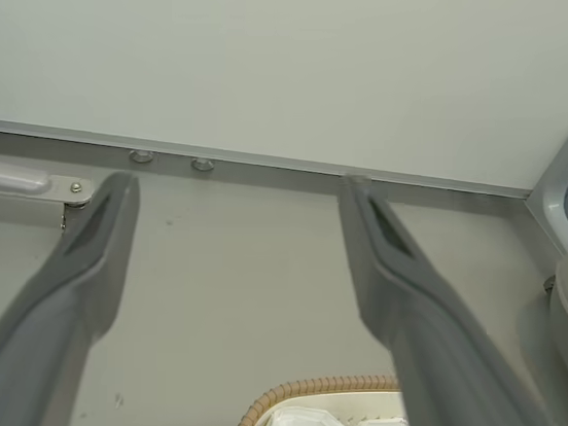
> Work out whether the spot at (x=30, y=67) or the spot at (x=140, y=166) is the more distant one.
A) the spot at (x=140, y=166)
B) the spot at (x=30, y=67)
A
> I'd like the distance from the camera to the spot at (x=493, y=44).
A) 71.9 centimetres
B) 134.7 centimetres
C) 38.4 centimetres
A
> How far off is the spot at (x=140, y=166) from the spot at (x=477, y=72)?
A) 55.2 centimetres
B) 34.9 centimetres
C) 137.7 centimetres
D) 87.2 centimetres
A
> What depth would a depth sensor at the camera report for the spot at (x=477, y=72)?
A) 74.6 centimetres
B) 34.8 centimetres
A
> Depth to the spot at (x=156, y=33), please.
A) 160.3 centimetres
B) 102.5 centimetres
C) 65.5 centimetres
C
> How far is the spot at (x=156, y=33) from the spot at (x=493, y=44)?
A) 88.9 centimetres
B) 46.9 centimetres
B
